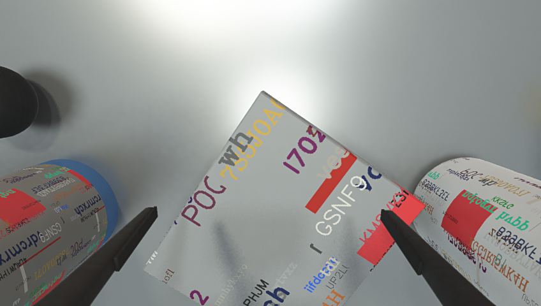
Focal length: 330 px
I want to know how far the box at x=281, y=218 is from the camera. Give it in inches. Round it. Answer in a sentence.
The box at x=281, y=218 lies at roughly 7 in from the camera.

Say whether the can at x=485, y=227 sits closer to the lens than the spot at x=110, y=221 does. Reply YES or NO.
YES

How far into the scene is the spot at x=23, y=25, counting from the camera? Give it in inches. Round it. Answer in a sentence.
Looking through the camera, the spot at x=23, y=25 is about 8 in away.

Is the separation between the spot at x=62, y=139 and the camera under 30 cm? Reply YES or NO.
YES

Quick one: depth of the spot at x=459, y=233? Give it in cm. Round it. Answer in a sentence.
Measured from the camera, the spot at x=459, y=233 is 16 cm away.

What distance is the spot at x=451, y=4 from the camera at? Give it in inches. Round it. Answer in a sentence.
The spot at x=451, y=4 is at a depth of 8 in.

